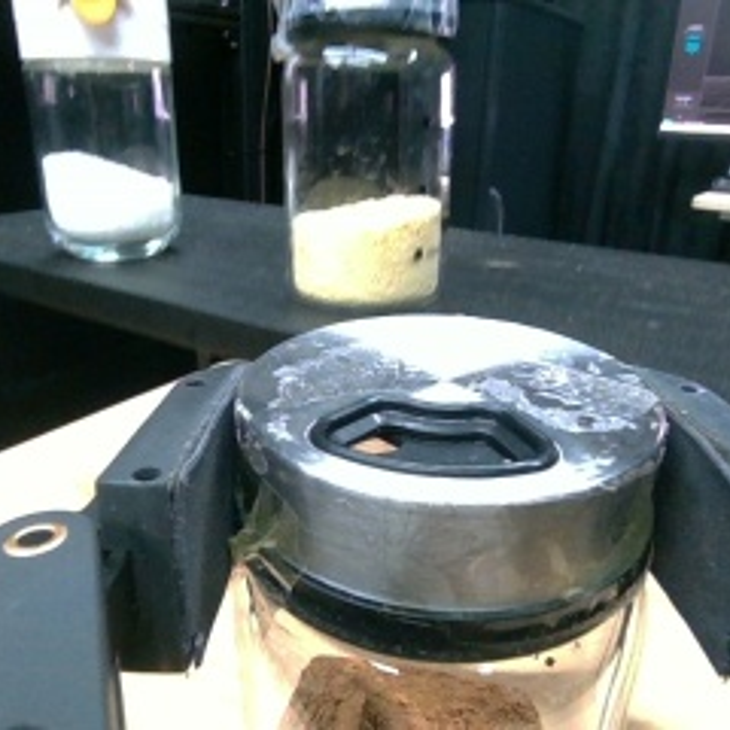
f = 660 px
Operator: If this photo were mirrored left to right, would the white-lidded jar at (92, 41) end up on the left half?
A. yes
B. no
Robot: B.
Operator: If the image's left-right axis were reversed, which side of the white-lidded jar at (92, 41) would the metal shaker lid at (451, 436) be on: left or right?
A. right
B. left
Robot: B.
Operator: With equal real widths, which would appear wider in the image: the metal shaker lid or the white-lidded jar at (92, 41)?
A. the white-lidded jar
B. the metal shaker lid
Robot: B.
